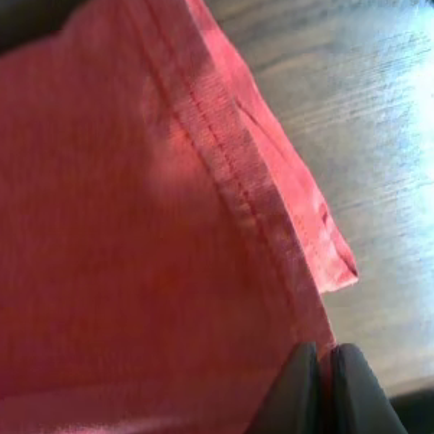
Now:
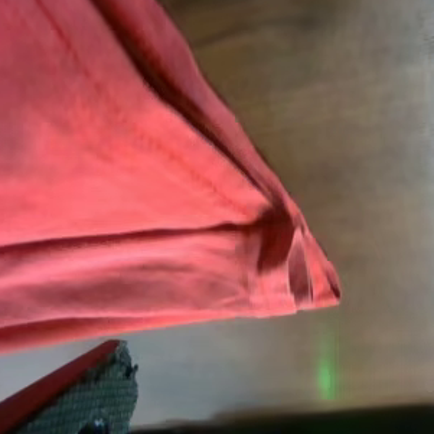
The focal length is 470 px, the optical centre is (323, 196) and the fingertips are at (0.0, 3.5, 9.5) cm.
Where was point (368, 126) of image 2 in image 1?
[377, 122]
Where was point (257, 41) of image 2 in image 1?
[299, 63]
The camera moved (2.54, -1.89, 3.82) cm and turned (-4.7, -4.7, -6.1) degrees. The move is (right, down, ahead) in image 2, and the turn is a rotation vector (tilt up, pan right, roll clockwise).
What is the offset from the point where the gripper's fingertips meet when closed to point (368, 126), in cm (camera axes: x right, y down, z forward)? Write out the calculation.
Same point in image 1: (377, 122)
Lens distortion: small
With the camera's turn undone = (377, 122) rotated by (4.7, 4.7, 6.1) degrees = (428, 89)
Shift in x = 428 − 368 = 60 px
Pixels from centre = 428 − 323 = 105 px
Depth = (focal length × move right − pixels from centre × move ahead) ÷ shift = (470 × 2.54 − 105 × 3.82) ÷ 60 = (1193.8 − 401.1) ÷ 60 = 792.7 ÷ 60 = 13.2 cm
Right of the camera = (x − centre x) × depth ÷ focal length = (368 − 323) × 13.2 ÷ 470 = 1.3 cm
Down from the camera = (y − centre y) × depth ÷ focal length = (126 − 196) × 13.2 ÷ 470 = -2.0 cm
From the fingertips = (right, down, depth) − fingertips = (1.3, -2.0, 13.2) − (0.0, 3.5, 9.5) = (1.3, -5.5, 3.7) cm
Would closing now pinch that exact spot? no
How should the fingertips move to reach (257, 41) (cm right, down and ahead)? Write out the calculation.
Same point in image 1: (299, 63)
Lens distortion: small
With the camera's turn undone = (299, 63) rotated by (4.7, 4.7, 6.1) degrees = (354, 20)
Shift in x = 354 − 257 = 97 px
Pixels from centre = 354 − 323 = 31 px
Depth = (focal length × move right − pixels from centre × move ahead) ÷ shift = (470 × 2.54 − 31 × 3.82) ÷ 97 = (1193.8 − 118.42) ÷ 97 = 1075.38 ÷ 97 = 11.1 cm
Right of the camera = (x − centre x) × depth ÷ focal length = (257 − 323) × 11.1 ÷ 470 = -1.6 cm
Down from the camera = (y − centre y) × depth ÷ focal length = (41 − 196) × 11.1 ÷ 470 = -3.7 cm
From the fingertips = (right, down, depth) − fingertips = (-1.6, -3.7, 11.1) − (0.0, 3.5, 9.5) = (-1.6, -7.2, 1.6) cm
Would closing now pinch that exact spot? no
